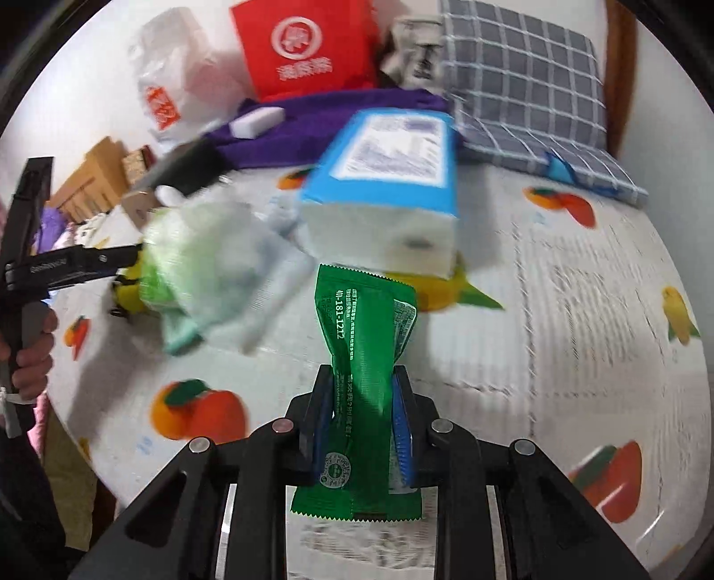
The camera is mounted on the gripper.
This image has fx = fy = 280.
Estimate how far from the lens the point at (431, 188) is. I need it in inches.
Around 5 inches.

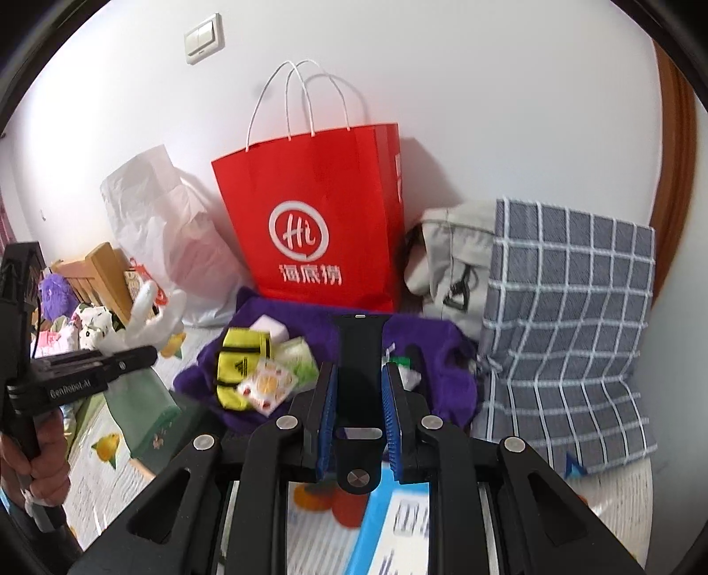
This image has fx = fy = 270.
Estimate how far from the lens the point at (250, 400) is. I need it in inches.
Around 11 inches.

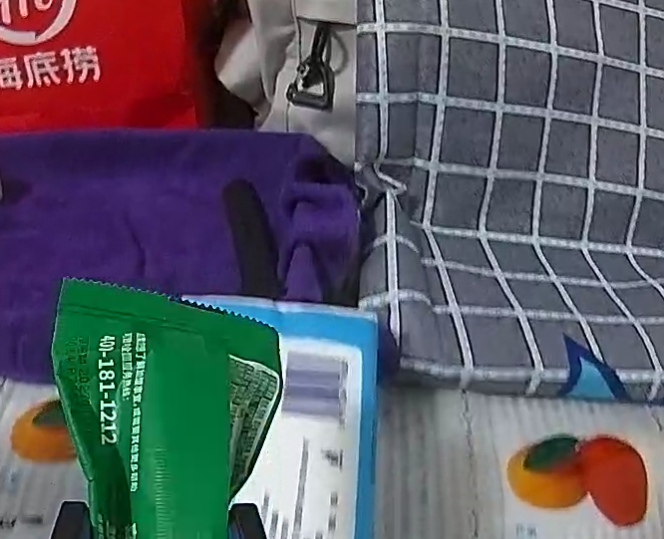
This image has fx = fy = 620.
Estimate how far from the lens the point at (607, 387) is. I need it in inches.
Around 12 inches.

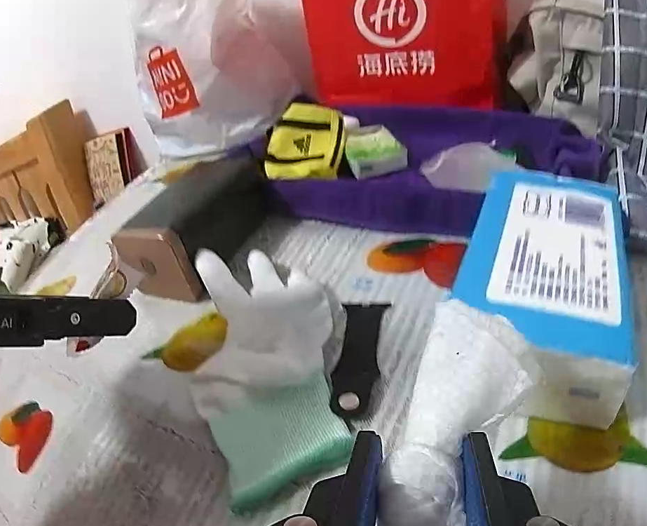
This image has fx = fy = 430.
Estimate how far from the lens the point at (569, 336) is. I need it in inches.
Around 6 inches.

